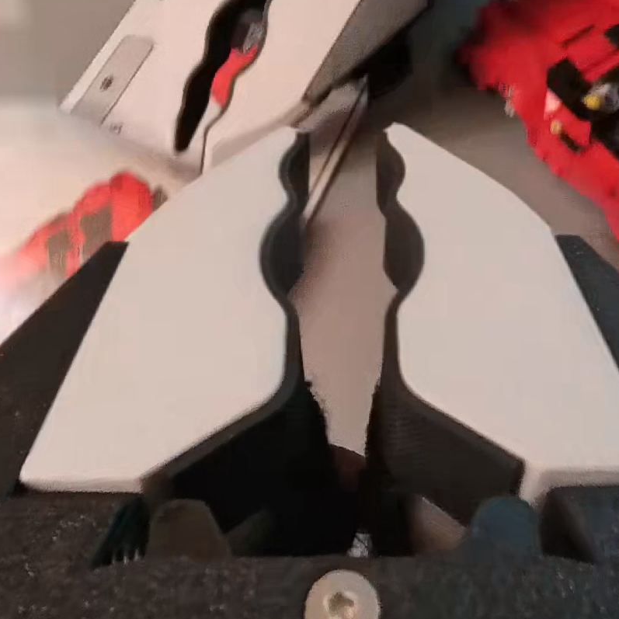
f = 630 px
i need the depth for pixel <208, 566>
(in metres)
Approximately 0.059 m.
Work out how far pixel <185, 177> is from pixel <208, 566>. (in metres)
Approximately 0.197 m.
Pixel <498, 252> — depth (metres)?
Approximately 0.091 m.
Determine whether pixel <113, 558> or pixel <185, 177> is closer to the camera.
Pixel <113, 558>.
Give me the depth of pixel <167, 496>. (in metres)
Approximately 0.070 m.
